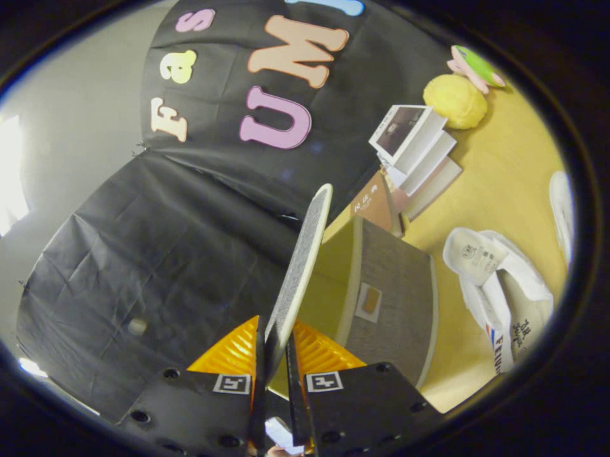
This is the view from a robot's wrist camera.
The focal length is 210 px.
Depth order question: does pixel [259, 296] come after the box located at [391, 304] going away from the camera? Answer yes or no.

Yes.

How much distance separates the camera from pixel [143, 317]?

Roughly 0.598 m.

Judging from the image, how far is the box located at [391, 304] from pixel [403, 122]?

Roughly 0.448 m.

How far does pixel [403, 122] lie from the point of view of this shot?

Roughly 0.389 m.

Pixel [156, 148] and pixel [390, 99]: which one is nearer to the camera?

Pixel [390, 99].

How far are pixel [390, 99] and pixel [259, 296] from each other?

Roughly 1.097 m.

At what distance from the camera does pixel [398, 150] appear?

Roughly 0.357 m.

